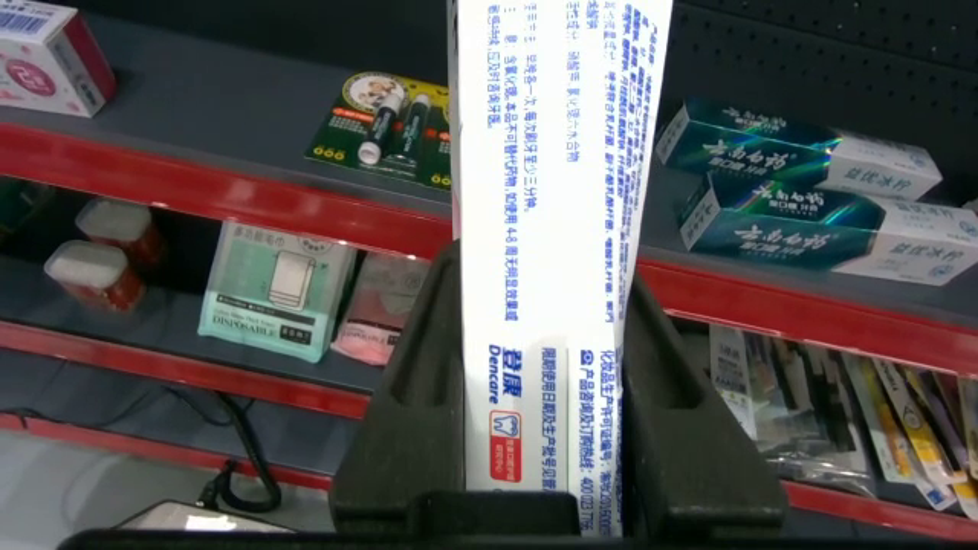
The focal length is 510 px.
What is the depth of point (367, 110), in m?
0.417
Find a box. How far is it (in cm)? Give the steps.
Location: (741, 142)
Opposite edges: (665, 129), (934, 185)
Size in the image = √((934 - 665)² + (185 - 129)²) = 275 px
Actual size ≈ 22.5 cm
Depth = focal length × actual size / size in the image = 510 × 22.5 / 275 = 41.7 cm
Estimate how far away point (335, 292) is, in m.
0.707
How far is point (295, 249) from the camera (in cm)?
69.8
